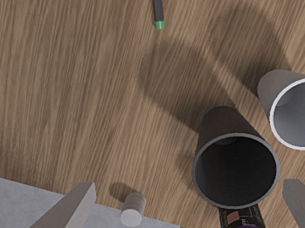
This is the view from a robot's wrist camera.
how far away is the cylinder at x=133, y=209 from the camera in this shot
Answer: Approx. 34.2 cm.
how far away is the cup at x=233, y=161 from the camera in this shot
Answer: Approx. 29.0 cm.
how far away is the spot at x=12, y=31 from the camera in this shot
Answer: Approx. 31.5 cm.
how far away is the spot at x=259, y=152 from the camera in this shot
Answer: Approx. 25.6 cm.
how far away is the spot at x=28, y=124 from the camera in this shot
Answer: Approx. 35.8 cm.
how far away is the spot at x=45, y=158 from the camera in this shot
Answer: Approx. 37.3 cm.
